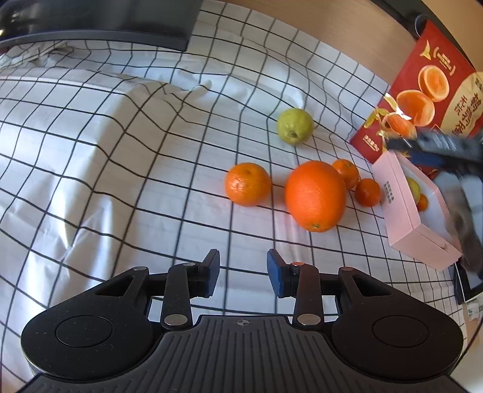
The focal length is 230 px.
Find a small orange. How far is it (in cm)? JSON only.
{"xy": [247, 182], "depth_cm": 21.8}
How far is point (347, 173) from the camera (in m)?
0.305
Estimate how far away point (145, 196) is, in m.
0.209
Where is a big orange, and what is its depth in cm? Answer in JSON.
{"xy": [316, 191], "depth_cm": 21.2}
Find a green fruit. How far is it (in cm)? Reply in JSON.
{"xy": [294, 123], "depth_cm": 30.7}
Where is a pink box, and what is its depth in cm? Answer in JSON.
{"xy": [421, 235], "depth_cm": 25.9}
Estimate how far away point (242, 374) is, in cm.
4.1
